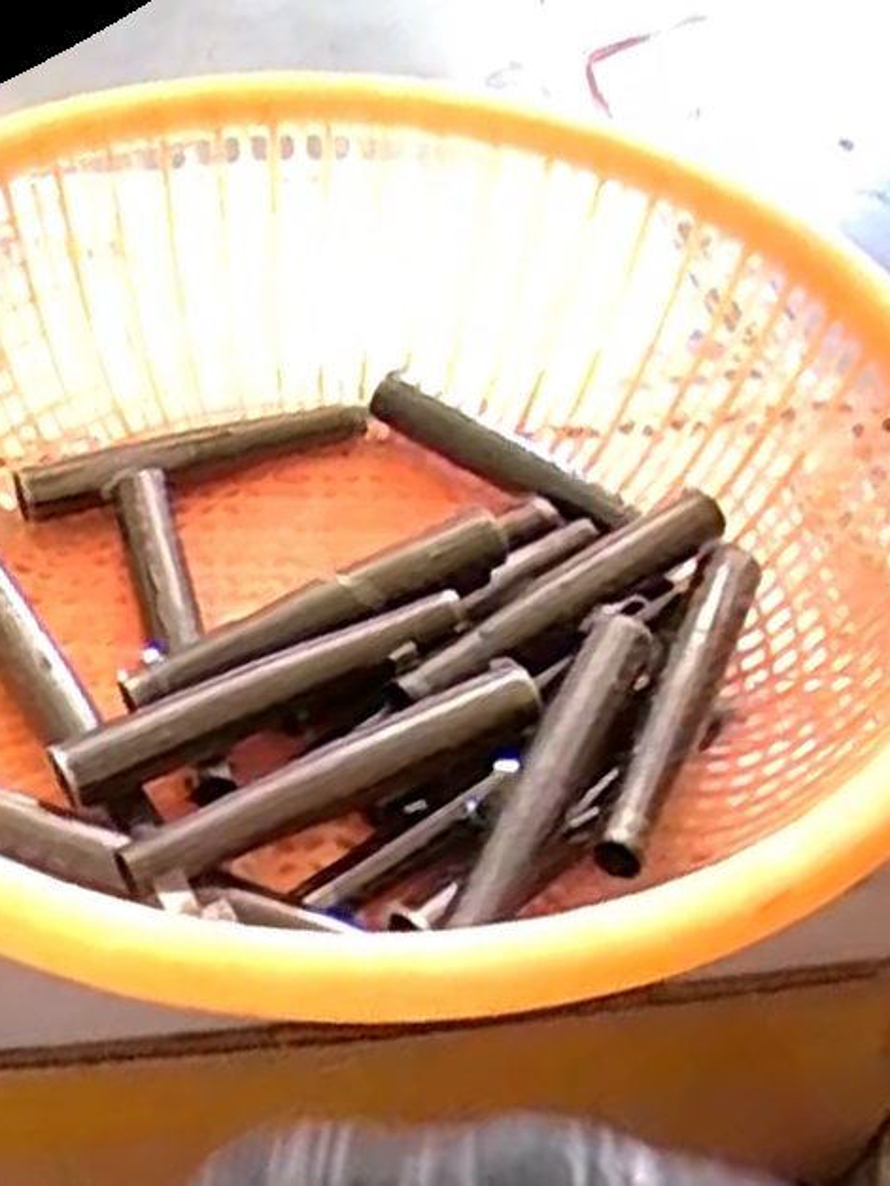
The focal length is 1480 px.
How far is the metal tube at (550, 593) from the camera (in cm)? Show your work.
Edge pixels: (400, 690), (719, 506)
Actual size ≈ 13.0 cm
Size in the image = √((719 − 400)² + (690 − 506)²) = 368 px
Distance = focal length × actual size / size in the image = 1480 × 13.0 / 368 = 52.3 cm
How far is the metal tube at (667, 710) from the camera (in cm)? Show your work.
Edge pixels: (739, 545), (616, 876)
Actual size ≈ 11.8 cm
Size in the image = √((739 − 616)² + (876 − 545)²) = 353 px
Distance = focal length × actual size / size in the image = 1480 × 11.8 / 353 = 49.5 cm
